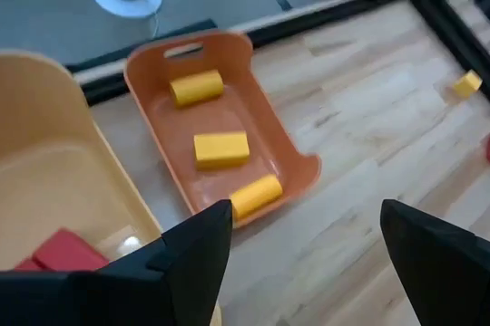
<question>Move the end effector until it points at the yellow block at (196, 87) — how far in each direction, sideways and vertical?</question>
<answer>Left: 0.110m / up: 0.024m</answer>
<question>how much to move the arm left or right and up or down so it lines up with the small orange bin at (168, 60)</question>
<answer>Left: 0.132m / up: 0.055m</answer>
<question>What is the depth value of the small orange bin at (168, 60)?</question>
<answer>Around 0.322m</answer>
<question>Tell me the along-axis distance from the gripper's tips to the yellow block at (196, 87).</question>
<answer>Around 0.268m</answer>
